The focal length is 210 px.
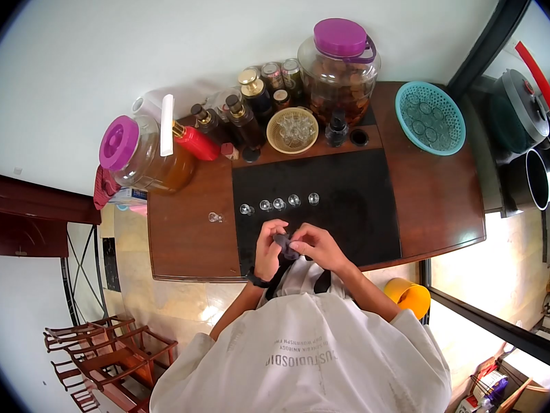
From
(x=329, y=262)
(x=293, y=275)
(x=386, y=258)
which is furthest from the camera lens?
(x=386, y=258)

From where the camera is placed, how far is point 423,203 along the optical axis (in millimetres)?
593

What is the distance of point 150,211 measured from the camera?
779mm

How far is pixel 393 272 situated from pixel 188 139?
1.409 metres

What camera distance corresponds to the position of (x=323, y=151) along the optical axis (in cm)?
68.6

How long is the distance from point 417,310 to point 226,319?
117.3 centimetres

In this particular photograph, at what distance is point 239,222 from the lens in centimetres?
70.9

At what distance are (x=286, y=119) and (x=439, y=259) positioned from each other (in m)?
1.526

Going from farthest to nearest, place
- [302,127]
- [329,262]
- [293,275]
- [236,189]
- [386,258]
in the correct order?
[236,189] → [302,127] → [386,258] → [293,275] → [329,262]

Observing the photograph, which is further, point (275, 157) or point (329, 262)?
point (275, 157)

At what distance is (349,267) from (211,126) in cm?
53.0

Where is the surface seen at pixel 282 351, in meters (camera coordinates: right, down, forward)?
(0.008, 0.188, 0.228)

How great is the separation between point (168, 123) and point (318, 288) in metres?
0.565

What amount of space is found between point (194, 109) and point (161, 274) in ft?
2.090

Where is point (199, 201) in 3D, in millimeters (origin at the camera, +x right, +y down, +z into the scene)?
(-278, -17, 747)

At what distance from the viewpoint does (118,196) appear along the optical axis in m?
0.763

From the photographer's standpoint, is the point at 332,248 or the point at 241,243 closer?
the point at 332,248

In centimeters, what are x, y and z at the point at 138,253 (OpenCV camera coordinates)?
(-122.7, 42.1, 157.5)

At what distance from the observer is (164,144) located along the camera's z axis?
496 mm

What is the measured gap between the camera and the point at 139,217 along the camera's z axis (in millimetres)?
1582

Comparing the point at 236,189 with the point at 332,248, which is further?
the point at 236,189

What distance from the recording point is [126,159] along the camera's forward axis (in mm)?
484

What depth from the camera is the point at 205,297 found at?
1.453 m
